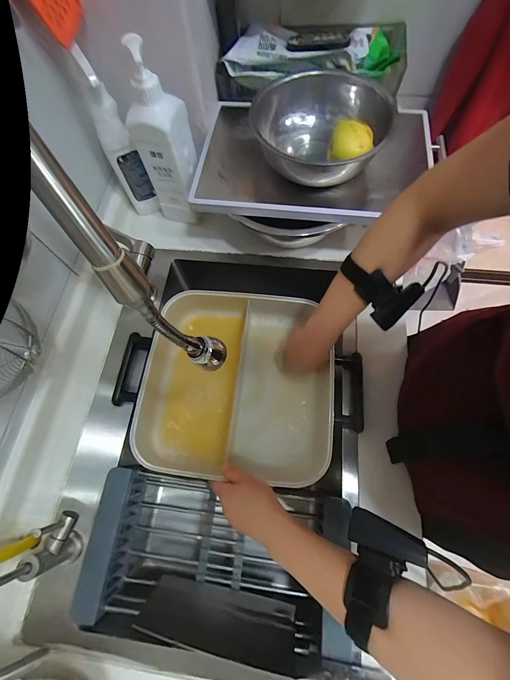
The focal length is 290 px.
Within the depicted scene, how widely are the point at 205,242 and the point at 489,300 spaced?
1535 mm

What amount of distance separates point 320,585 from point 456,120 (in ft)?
2.823

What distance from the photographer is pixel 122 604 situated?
0.416 m

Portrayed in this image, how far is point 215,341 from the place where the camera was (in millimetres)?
346

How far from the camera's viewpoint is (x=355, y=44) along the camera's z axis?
1.736 feet

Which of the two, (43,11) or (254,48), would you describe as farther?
(254,48)

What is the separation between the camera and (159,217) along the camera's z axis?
0.634 meters

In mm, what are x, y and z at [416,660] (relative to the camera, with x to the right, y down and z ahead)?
(121, 239, 213)

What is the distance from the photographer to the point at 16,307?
0.393m

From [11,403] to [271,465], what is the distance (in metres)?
0.410

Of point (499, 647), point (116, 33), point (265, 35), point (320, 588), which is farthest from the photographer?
point (265, 35)

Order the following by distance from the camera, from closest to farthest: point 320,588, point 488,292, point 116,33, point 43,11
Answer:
point 320,588 < point 43,11 < point 116,33 < point 488,292

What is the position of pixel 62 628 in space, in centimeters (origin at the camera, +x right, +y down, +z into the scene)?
(-25.8, 38.7, 38.2)

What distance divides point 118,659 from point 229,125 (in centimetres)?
89.3

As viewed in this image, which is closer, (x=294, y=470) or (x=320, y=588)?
(x=320, y=588)

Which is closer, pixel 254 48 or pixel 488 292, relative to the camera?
pixel 254 48

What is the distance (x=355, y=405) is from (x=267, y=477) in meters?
0.187

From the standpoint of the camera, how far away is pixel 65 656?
1.205ft

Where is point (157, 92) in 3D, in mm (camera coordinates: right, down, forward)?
(-144, -364, 419)

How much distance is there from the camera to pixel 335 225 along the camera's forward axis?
1.588ft

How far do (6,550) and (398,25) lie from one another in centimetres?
103.5

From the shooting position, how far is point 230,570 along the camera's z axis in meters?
0.461

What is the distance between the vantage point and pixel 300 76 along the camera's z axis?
48.0cm
